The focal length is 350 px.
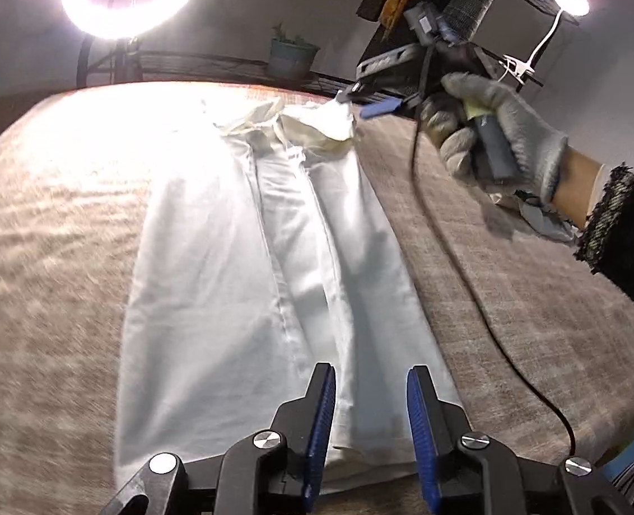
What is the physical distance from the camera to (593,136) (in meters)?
1.086

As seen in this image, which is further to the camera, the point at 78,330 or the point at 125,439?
the point at 78,330

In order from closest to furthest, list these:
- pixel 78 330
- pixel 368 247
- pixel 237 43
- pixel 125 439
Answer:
1. pixel 125 439
2. pixel 78 330
3. pixel 368 247
4. pixel 237 43

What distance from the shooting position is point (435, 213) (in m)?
0.381

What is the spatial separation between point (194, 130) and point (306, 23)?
116.3 centimetres

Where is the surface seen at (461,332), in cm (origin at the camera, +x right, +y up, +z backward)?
(11.5, -5.9, -25.5)

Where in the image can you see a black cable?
(491, 331)

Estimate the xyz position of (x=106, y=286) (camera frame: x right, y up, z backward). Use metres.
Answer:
(-0.151, -0.017, -0.213)

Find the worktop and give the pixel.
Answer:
[32,281]

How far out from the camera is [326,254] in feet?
0.904

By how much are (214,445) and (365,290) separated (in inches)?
6.16

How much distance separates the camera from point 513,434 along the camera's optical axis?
192 millimetres

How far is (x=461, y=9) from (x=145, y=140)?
77.6cm

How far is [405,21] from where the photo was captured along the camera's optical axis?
2.552 ft

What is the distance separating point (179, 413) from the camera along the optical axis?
0.164m

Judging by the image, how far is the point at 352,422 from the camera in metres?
0.173

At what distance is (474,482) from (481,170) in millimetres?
256

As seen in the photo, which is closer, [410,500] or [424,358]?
[410,500]

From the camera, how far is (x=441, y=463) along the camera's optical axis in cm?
6.8
